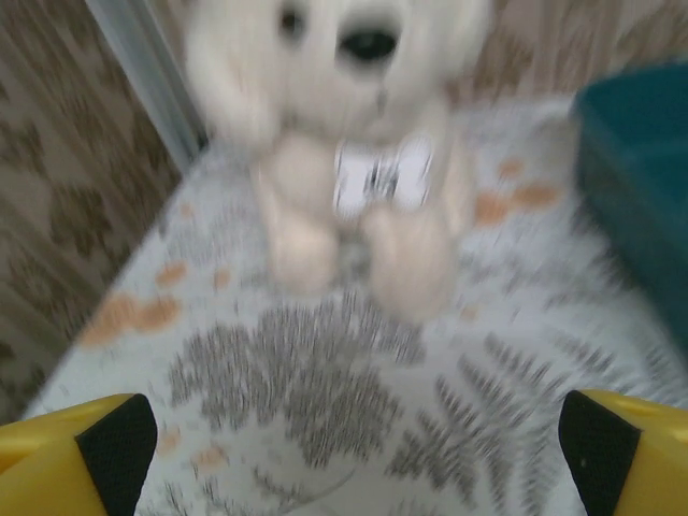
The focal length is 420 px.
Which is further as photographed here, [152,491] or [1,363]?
[1,363]

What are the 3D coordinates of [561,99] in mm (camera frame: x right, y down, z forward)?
(202, -150, 391)

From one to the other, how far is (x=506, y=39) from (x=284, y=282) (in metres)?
0.33

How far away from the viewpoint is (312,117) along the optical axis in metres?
0.18

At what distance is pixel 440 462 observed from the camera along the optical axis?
19.1cm

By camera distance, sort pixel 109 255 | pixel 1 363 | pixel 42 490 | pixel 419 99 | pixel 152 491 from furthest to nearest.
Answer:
pixel 109 255, pixel 1 363, pixel 152 491, pixel 419 99, pixel 42 490

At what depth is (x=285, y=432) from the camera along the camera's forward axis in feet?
0.71

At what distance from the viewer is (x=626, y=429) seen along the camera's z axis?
0.07m

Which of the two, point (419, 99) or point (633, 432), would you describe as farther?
point (419, 99)

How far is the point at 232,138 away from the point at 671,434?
19.8 cm

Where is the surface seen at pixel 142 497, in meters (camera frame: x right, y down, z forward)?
(-0.102, 0.119, 0.206)

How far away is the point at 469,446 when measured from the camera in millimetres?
193

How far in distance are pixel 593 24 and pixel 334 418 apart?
0.41 meters

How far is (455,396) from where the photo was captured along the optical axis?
211mm

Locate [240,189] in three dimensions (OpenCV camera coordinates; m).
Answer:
(-0.099, -0.064, 0.388)

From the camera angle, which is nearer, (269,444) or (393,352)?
(269,444)

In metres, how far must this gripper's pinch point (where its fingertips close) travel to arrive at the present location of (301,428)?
0.14

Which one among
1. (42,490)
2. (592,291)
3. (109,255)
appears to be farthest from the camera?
(109,255)

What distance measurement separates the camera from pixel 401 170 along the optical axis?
0.674 ft

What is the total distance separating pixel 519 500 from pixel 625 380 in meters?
0.08

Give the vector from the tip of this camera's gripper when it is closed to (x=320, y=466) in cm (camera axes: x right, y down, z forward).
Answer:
(-1.5, 6.5, 10.6)

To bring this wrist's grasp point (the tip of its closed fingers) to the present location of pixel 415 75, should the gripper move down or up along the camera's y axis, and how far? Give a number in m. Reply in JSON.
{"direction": "up", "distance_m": 0.105}

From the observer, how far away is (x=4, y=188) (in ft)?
1.02

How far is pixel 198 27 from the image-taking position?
7.08 inches

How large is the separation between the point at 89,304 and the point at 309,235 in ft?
0.84

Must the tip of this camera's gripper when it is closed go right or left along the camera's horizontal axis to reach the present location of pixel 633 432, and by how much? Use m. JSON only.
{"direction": "right", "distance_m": 0.047}

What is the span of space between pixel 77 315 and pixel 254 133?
28.1 centimetres
